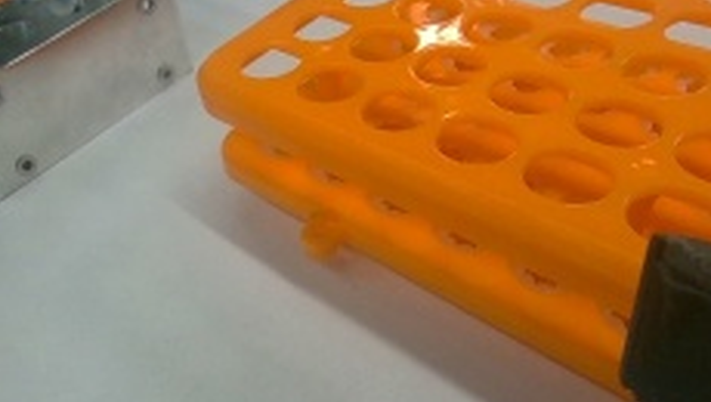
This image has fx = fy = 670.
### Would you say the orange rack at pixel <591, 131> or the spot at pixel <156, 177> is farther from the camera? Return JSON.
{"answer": "spot at pixel <156, 177>"}

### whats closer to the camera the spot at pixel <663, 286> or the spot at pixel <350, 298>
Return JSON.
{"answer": "spot at pixel <663, 286>"}

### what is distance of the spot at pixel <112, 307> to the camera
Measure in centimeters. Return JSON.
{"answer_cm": 19.5}

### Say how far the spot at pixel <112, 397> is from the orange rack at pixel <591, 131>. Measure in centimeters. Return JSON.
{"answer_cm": 13.7}

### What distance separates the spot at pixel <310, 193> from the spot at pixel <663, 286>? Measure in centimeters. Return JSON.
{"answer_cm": 11.7}

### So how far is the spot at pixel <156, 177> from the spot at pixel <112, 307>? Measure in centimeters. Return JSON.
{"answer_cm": 6.0}

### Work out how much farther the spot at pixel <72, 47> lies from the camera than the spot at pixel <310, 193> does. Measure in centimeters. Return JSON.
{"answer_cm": 4.9}

